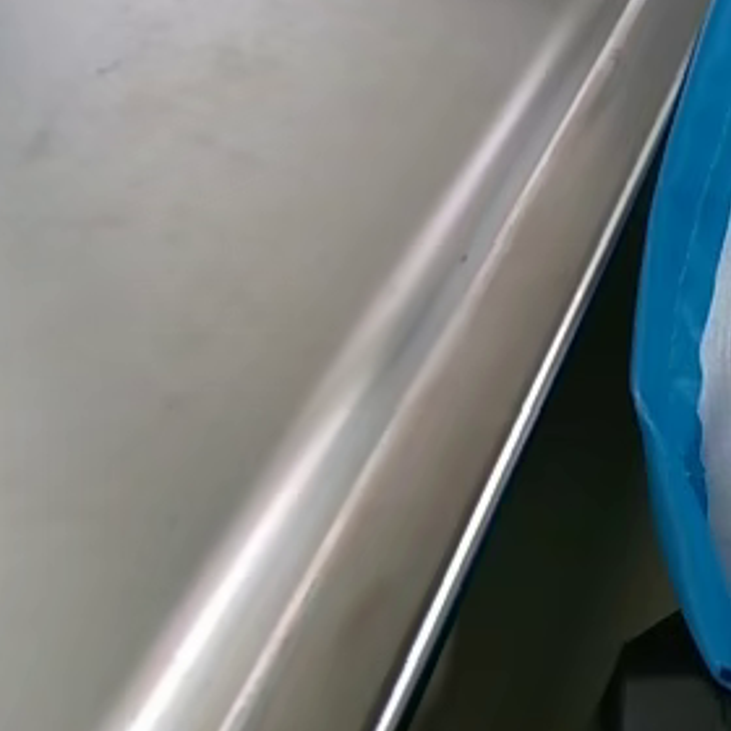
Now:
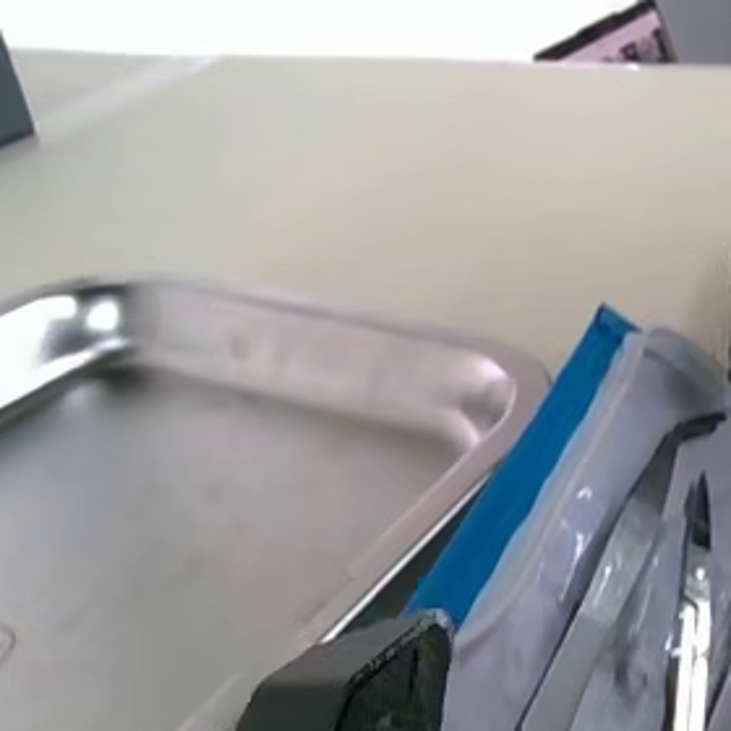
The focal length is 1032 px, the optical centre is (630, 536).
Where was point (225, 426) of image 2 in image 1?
out of view
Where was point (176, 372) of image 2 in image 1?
out of view
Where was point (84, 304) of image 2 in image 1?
out of view
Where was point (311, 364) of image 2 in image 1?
out of view
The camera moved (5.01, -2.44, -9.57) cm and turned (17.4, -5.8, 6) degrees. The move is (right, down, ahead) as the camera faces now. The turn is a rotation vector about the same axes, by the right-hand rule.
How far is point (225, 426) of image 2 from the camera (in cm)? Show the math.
In image 1: out of view, so can't triangulate
Estimated depth: about 33.7 cm
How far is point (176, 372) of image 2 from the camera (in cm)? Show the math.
In image 1: out of view, so can't triangulate
Estimated depth: about 36.5 cm
